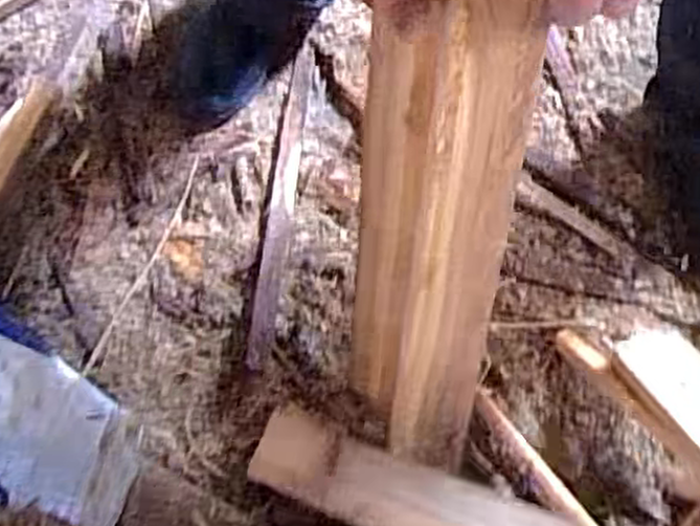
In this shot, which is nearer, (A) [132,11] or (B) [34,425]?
(B) [34,425]

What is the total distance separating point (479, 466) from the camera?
65.5cm

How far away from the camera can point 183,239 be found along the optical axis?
2.322ft

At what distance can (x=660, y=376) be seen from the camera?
0.604 meters

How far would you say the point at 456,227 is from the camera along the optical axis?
0.472 m

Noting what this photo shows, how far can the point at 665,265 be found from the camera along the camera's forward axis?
68.8 cm

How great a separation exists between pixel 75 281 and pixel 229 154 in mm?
173

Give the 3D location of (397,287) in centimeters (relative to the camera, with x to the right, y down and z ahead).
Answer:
(3.1, 1.4, 52.9)

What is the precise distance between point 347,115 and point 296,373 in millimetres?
246

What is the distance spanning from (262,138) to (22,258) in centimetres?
23.3

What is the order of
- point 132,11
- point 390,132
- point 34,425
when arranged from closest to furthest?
point 390,132 → point 34,425 → point 132,11

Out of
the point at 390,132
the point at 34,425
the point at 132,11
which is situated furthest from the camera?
the point at 132,11

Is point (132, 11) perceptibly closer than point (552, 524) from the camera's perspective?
No

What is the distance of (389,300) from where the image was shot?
540 mm

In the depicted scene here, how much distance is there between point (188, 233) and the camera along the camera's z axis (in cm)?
71.0

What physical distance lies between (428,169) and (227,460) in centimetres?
31.2

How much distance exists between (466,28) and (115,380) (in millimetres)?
431

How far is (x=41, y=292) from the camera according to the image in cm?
70.0

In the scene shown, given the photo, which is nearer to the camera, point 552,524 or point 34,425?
point 552,524

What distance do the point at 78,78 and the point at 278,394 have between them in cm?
36.0

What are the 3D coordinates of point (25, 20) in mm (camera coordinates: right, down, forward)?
(-326, -245, 791)

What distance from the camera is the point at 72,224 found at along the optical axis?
28.24 inches

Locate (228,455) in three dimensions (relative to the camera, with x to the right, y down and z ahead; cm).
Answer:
(-9.3, 14.4, 64.4)
